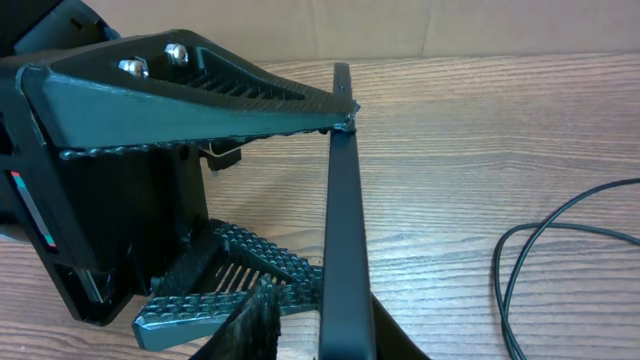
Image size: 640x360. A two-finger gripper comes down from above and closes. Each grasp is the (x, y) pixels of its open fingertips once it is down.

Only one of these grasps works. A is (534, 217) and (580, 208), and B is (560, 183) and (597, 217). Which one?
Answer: B

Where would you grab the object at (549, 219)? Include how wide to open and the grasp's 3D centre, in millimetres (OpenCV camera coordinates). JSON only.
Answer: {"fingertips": [[553, 197], [575, 218]], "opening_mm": 27, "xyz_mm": [251, 30, 327]}

